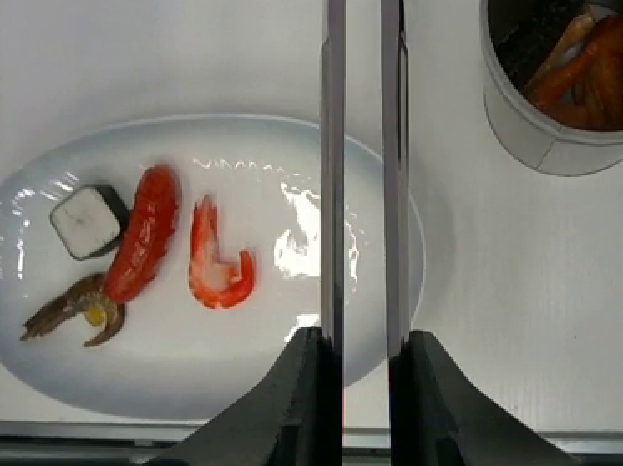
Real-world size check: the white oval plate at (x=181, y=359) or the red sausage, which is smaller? the red sausage
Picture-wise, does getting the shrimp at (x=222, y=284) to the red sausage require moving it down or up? up
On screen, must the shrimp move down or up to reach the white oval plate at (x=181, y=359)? down
